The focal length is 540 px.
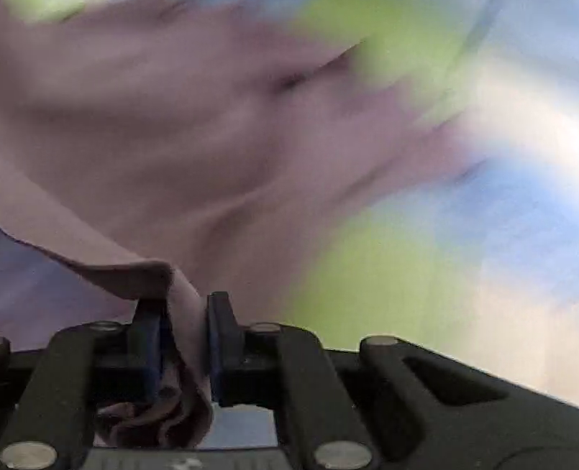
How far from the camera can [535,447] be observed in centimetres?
6.1

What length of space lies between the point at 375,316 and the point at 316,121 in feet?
0.497

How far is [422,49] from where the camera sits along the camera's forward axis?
0.473m

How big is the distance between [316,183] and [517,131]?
0.244 m

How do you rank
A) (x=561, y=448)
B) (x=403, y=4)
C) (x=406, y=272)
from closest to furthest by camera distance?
(x=561, y=448)
(x=406, y=272)
(x=403, y=4)

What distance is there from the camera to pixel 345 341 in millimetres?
281

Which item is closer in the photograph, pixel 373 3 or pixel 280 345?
pixel 280 345

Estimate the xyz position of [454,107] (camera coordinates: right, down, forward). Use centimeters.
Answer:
(15.0, -11.0, 45.6)

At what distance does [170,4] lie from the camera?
405 mm

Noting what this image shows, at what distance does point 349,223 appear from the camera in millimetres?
330

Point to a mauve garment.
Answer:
(140, 111)

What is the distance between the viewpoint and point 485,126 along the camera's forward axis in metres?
0.455

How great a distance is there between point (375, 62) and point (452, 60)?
0.276 feet

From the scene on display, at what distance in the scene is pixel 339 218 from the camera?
1.080 ft

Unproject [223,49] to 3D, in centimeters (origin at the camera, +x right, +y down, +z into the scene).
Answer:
(-4.8, -14.2, 39.1)

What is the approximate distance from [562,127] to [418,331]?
1.021 feet

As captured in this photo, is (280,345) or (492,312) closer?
(280,345)

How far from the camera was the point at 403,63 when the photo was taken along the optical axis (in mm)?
465
